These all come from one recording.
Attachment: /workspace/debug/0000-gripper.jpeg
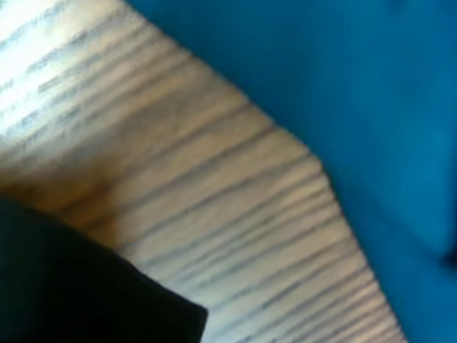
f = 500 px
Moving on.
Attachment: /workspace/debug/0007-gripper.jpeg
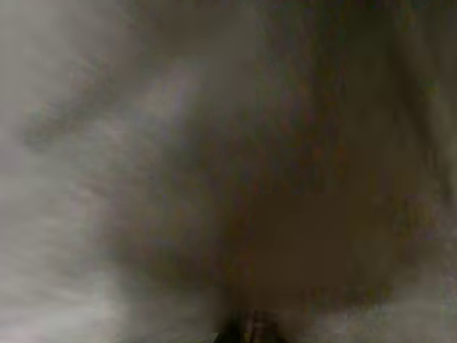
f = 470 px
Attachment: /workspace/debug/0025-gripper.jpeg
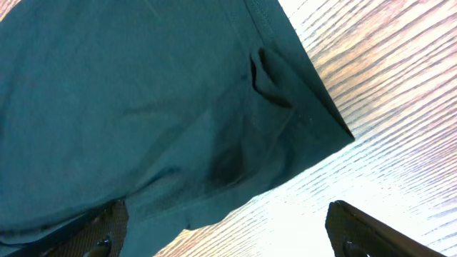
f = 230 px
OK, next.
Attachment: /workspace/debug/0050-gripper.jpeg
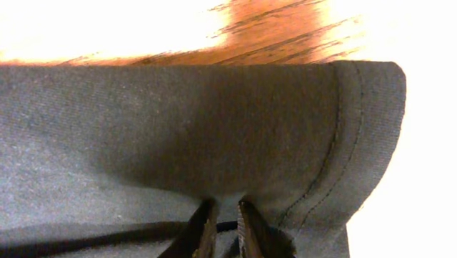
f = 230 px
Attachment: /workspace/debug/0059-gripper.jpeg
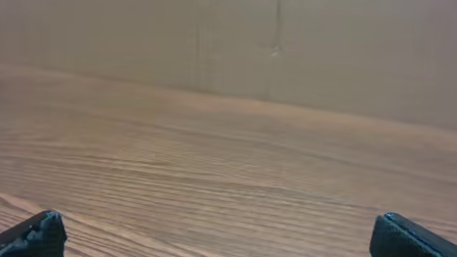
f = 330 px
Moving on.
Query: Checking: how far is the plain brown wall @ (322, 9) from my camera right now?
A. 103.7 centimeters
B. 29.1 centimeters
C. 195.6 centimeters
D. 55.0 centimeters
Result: D.
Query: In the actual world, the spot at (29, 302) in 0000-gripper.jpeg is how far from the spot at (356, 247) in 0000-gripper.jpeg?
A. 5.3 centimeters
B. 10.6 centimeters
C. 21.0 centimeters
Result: B.
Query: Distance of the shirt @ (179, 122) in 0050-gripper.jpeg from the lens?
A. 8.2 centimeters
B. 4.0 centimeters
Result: A.
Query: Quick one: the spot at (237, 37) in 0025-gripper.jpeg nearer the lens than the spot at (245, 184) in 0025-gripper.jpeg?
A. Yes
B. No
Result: A.
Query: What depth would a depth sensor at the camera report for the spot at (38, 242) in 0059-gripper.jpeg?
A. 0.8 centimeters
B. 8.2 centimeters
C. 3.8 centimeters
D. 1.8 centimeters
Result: B.
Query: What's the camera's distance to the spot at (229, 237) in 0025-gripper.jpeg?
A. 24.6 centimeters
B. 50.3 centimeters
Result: A.
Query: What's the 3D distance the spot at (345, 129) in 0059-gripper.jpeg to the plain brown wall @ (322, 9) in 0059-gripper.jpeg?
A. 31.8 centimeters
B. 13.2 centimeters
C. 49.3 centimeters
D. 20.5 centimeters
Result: D.
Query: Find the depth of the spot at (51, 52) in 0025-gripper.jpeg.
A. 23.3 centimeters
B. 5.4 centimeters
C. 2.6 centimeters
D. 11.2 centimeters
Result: A.
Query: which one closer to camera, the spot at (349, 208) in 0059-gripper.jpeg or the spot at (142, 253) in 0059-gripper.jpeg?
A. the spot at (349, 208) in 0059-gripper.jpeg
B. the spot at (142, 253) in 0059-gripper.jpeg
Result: B.
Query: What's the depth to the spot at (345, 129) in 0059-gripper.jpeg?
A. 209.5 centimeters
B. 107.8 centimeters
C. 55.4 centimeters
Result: C.
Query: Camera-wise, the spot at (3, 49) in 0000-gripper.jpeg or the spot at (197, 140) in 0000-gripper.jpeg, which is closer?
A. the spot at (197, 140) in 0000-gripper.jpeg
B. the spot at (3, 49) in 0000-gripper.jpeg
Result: B.
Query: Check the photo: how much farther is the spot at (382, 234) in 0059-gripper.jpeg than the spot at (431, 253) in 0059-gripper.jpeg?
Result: 2.0 centimeters.
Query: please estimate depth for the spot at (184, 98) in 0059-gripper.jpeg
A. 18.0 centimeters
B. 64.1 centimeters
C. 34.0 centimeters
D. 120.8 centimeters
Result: B.
